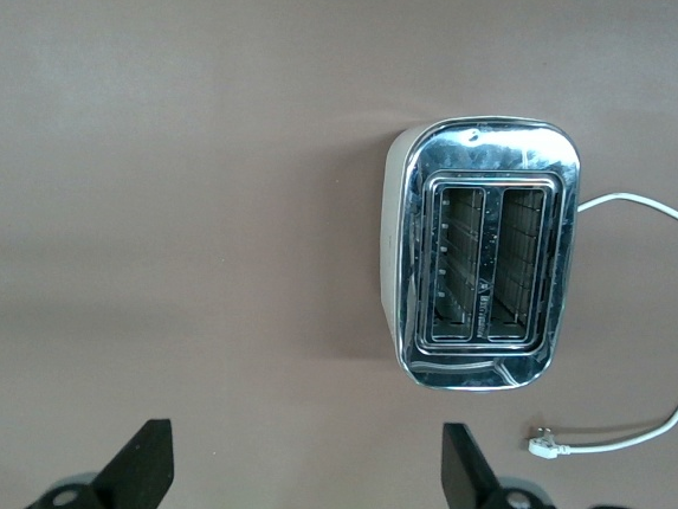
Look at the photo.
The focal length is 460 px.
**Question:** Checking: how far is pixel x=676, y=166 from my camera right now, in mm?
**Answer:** 558mm.

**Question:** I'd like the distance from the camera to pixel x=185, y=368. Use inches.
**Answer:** 24.2in.

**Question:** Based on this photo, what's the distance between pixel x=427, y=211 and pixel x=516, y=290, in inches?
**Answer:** 5.2in.

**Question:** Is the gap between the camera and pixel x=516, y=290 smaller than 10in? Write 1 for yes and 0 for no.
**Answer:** 0

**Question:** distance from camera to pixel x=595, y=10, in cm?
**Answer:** 51.8cm.

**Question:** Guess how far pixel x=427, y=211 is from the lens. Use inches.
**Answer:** 15.3in.

